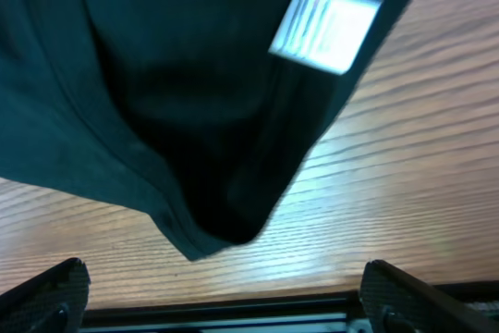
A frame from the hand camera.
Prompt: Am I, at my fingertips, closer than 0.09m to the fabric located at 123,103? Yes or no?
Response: No.

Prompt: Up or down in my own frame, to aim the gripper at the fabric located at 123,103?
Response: up

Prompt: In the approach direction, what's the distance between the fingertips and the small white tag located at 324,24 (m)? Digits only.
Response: 0.093

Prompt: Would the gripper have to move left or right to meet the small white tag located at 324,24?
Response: right

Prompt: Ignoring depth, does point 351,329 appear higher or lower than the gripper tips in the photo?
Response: Lower.

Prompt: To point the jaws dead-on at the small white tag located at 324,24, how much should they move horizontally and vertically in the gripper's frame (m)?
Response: right by 0.049, up by 0.073

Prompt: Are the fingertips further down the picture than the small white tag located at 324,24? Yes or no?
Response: Yes.

